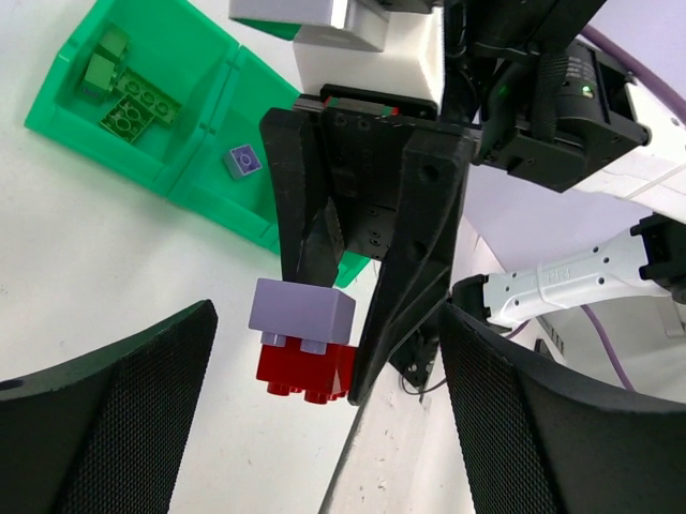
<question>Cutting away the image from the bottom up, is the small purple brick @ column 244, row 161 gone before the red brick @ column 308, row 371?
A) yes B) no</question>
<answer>B</answer>
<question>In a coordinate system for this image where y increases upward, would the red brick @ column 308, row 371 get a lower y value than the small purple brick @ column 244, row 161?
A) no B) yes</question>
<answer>B</answer>
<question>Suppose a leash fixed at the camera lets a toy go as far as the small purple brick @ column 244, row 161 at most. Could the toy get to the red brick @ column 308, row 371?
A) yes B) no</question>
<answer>A</answer>
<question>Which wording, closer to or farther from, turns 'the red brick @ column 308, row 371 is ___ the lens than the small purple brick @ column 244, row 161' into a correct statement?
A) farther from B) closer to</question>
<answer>B</answer>
